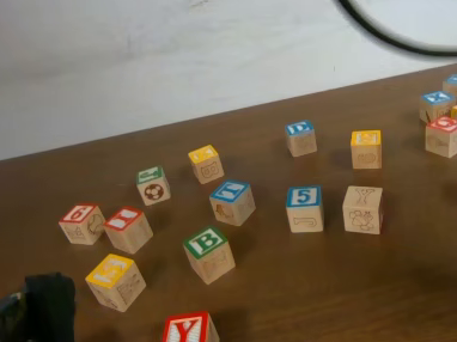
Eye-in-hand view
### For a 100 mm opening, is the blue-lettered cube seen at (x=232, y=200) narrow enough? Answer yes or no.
yes

